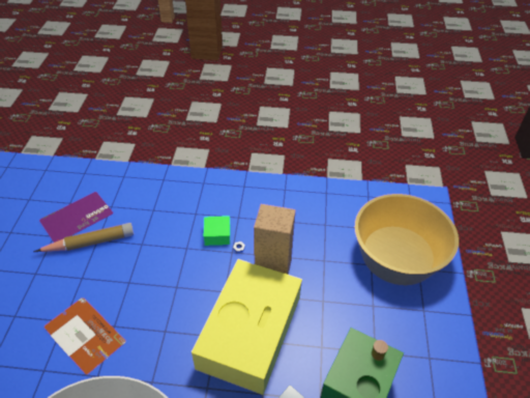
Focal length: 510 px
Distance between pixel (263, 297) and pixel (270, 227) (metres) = 0.08
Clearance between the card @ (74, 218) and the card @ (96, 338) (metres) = 0.10
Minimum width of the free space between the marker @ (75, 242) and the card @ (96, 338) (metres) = 0.07
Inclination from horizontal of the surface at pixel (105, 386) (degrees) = 90
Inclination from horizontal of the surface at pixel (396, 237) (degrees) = 0
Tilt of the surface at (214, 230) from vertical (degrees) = 88
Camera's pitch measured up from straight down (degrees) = 43
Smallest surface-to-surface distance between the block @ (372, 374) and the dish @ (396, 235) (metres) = 0.10
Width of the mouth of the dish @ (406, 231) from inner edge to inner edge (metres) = 0.12
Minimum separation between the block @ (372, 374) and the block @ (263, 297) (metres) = 0.06
